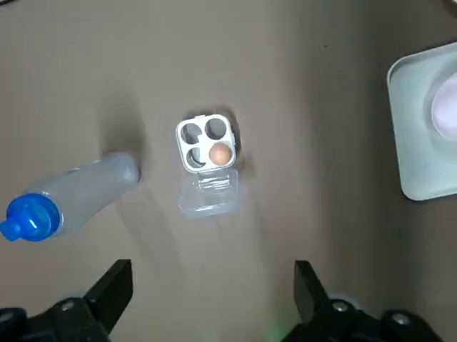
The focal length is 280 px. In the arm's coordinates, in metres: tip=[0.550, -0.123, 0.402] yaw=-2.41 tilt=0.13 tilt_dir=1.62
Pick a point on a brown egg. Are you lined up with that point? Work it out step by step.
Brown egg: pixel (219, 152)
Going straight down, the gripper lands at: (246, 154)
Gap right in the image ≈ -0.045 m
Gap up in the image ≈ 0.011 m
Image right, in the arm's axes = (cos(yaw), sin(yaw)) = (cos(-2.41), sin(-2.41)) = (-0.744, -0.668)
Image up, in the arm's axes = (-sin(yaw), cos(yaw)) = (0.668, -0.744)
Move = gap right × image right + gap up × image up = -0.045 × (-0.744, -0.668) + 0.011 × (0.668, -0.744) = (0.041, 0.022) m
New position = tip + move = (0.550, -0.123) + (0.041, 0.022) = (0.591, -0.101) m
Distance to move = √(0.041² + 0.022²) = 0.047 m
Lined up (within 0.02 m)? 0.047 ≥ 0.02, so no
